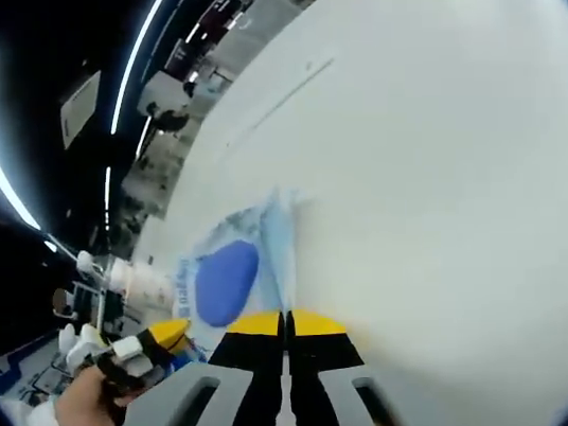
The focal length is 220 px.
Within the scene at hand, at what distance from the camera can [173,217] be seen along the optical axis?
1.952ft

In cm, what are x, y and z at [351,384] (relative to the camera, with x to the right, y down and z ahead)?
(2.1, 5.3, 5.2)

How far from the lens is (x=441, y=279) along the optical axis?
7.1 cm

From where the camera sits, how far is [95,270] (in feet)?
0.82

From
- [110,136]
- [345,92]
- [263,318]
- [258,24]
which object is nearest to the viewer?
[263,318]

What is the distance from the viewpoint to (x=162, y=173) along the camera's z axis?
4.39m

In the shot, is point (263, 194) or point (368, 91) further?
point (263, 194)

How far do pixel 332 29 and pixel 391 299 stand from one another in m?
0.36

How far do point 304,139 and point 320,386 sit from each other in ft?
0.59

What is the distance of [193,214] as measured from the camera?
400 millimetres

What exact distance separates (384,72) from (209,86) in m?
3.16

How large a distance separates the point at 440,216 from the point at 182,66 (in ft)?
12.91

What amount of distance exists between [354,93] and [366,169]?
0.259 feet

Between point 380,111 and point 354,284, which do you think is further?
point 380,111

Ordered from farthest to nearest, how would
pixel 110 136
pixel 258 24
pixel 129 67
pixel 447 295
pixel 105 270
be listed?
1. pixel 110 136
2. pixel 129 67
3. pixel 258 24
4. pixel 105 270
5. pixel 447 295

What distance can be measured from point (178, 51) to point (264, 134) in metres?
3.62

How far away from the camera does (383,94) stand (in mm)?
132

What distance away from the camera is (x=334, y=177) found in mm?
143

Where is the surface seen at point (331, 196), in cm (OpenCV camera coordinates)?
(3.0, -1.0, 13.9)

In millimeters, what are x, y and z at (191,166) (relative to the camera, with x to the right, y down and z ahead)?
(-299, -149, 669)

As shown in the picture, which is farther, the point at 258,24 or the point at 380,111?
the point at 258,24

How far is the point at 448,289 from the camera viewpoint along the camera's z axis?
2.61 inches

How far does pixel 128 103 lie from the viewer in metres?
3.38
